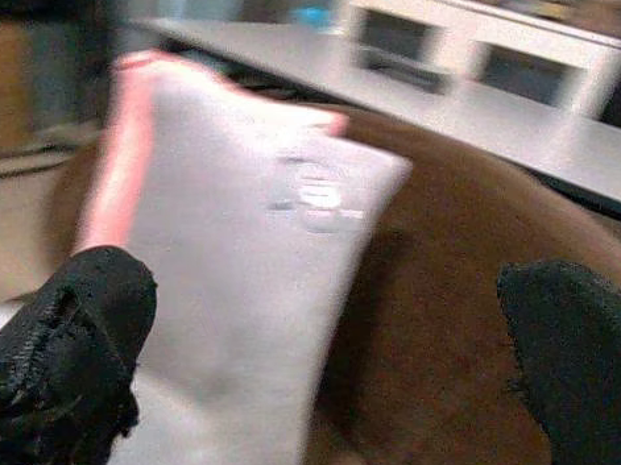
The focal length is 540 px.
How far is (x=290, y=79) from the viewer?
91.3cm

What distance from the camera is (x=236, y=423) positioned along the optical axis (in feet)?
1.59

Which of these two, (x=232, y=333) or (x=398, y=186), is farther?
(x=398, y=186)

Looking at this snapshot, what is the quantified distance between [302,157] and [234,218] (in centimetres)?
9.7

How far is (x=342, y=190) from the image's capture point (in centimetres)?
53.8

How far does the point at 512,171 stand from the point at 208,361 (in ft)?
1.43

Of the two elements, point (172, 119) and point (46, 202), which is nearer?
point (172, 119)

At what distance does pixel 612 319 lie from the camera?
7.7cm

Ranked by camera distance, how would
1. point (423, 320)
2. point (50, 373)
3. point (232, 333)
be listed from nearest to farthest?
point (50, 373) → point (232, 333) → point (423, 320)

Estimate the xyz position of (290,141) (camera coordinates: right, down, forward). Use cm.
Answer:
(-2.1, -9.2, 53.9)

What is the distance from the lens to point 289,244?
498 mm

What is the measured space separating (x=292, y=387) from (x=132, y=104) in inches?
14.70

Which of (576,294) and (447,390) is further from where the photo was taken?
(447,390)

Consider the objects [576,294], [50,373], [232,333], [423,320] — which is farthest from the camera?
[423,320]

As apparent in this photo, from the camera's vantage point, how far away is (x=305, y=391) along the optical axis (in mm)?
528

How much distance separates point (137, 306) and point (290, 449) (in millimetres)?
475

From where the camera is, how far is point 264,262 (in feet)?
1.60

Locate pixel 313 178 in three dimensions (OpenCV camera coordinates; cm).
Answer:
(0.1, -5.3, 52.8)

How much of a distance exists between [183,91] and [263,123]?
89 mm

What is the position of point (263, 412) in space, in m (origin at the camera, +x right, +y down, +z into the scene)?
(-0.045, 0.166, 0.493)

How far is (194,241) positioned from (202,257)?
0.057 ft

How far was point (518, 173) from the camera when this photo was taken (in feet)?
2.23

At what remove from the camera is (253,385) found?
484mm
